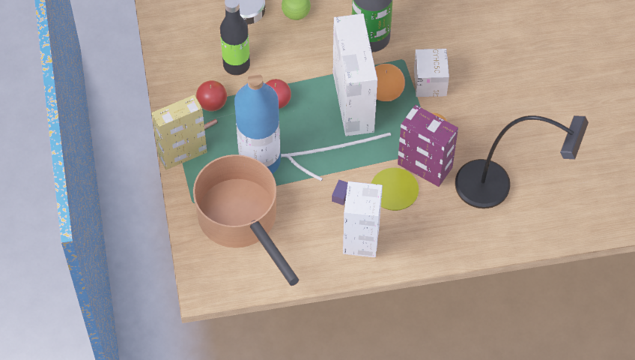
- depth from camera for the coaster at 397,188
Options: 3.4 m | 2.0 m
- 3.4 m
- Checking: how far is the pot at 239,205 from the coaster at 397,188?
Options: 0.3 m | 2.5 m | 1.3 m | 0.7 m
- 0.3 m
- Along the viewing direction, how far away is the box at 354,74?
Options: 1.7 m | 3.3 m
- 3.3 m
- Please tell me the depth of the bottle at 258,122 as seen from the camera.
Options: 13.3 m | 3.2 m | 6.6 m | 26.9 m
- 3.2 m
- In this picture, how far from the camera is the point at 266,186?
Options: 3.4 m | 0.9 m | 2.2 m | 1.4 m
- 3.4 m
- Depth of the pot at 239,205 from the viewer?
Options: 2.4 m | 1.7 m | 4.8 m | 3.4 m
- 3.4 m
